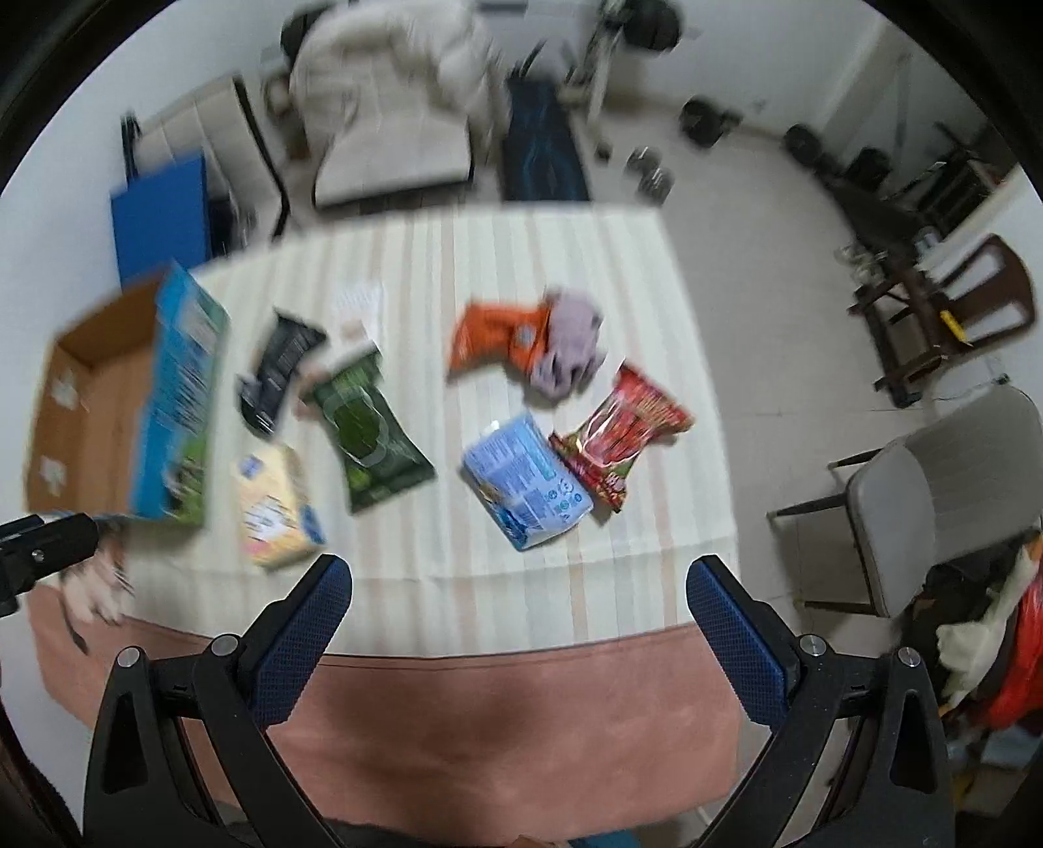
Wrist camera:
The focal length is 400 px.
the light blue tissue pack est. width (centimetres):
10.2
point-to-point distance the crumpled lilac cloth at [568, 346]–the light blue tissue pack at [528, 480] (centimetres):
12.0
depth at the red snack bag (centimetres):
33.9
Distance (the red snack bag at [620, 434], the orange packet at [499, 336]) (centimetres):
13.7
